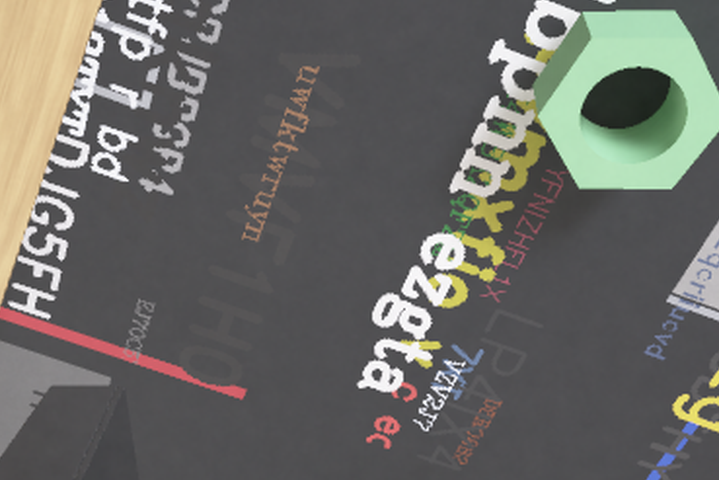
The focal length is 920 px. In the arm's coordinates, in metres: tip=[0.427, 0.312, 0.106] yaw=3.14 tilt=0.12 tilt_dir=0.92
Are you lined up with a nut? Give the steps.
Nut: pixel (647, 141)
Where the gripper would land: (474, 214)
Offset right in the image: about 0.028 m
Offset up in the image: about 0.019 m
Image right, in the arm's axes = (cos(yaw), sin(yaw)) = (cos(3.14), sin(3.14)) = (-1.000, 0.002)
Image up, in the arm's axes = (-sin(yaw), cos(yaw)) = (-0.002, -1.000)
Move = offset right * image right + offset up * image up = 0.028 * (-1.000, 0.002) + 0.019 * (-0.002, -1.000) = (-0.028, -0.019) m
New position = tip + move = (0.427, 0.312) + (-0.028, -0.019) = (0.399, 0.293) m
Length of the move = sqrt((-0.028)^2 + (-0.019)^2) = 0.034 m
Lined up (within 0.02 m)? 0.034 >= 0.02, so no
